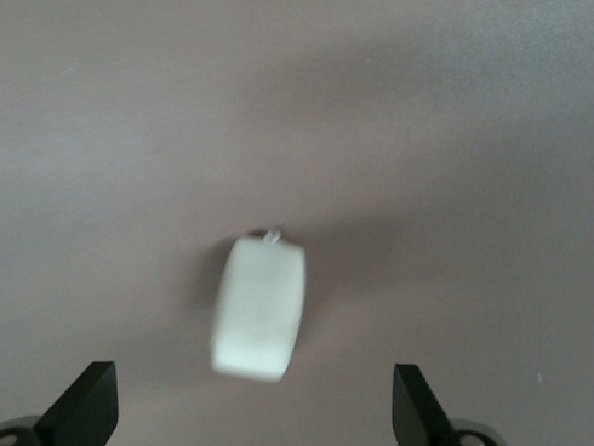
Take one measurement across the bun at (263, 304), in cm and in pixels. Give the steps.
Real size ≈ 4.0 cm
Opposite edges: (218, 297), (304, 311)
Size in pixels = sqrt((304 - 218)^2 + (311 - 297)^2) = 87 px
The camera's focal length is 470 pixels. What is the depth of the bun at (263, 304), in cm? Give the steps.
Distance = focal length * real size / size in pixels = 470 * 4.0 / 87 = 21.6 cm
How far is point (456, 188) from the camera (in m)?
0.232
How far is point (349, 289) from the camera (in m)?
0.241
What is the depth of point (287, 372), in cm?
24.8
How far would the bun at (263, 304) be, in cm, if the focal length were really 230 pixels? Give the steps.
Distance = focal length * real size / size in pixels = 230 * 4.0 / 87 = 10.6 cm
